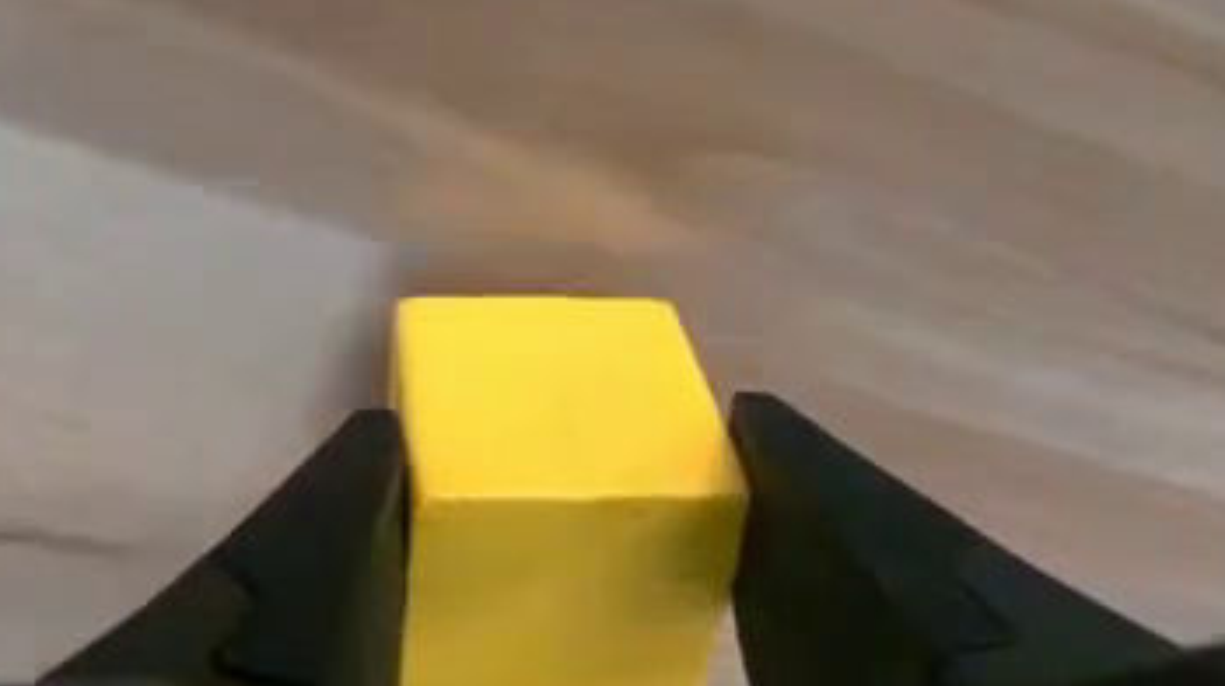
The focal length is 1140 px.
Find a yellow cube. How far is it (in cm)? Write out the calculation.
Location: (579, 484)
Edge pixels: (414, 511), (743, 511)
Size in the image = 743 - 414 = 329 px
Physical size: about 2.7 cm
Depth = focal length * physical size / size in the image = 1140 * 2.7 / 329 = 9.4 cm
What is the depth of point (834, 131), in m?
0.12
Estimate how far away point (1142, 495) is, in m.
0.14
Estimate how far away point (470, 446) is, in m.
0.10
